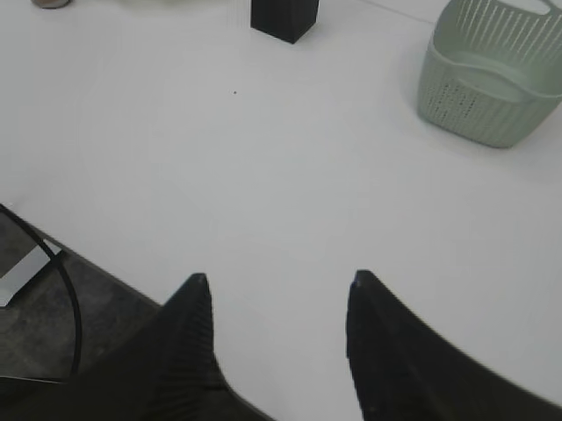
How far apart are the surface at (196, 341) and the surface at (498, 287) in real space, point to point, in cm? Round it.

about 37 cm

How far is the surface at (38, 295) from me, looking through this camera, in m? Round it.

about 1.16 m

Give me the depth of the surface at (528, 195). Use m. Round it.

about 0.46 m

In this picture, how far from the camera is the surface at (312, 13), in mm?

about 615 mm

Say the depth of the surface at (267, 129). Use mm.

about 493 mm

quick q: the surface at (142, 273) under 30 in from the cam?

yes

